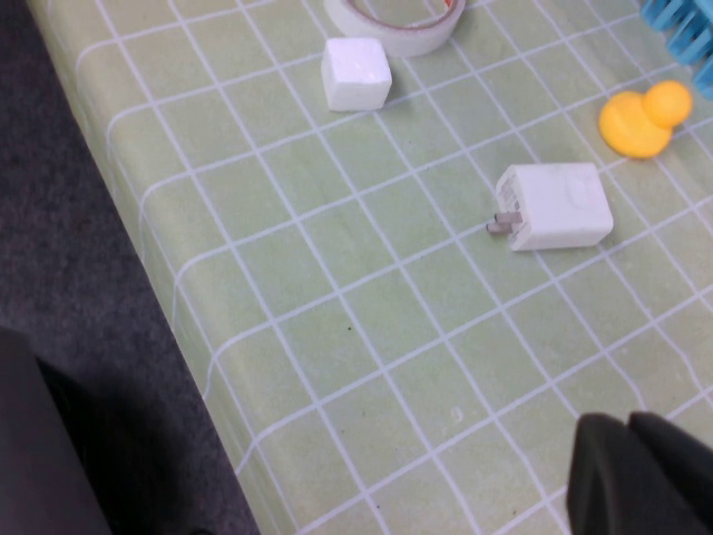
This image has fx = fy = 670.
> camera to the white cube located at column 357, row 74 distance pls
From the viewpoint of this photo, the white cube located at column 357, row 74 is 38.0 centimeters away.
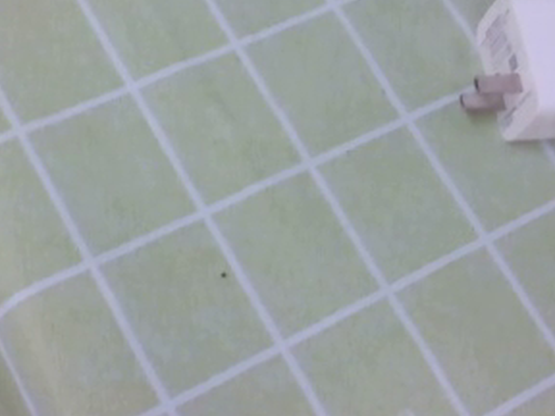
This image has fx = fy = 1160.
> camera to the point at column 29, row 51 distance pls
From the viewpoint of this photo, the point at column 29, row 51 is 35.8 centimeters away.
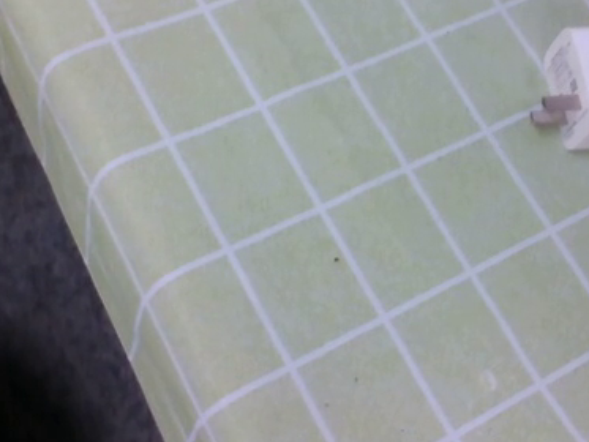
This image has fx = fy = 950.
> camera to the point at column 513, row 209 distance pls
From the viewpoint of this photo, the point at column 513, row 209 is 36.7 centimeters away.
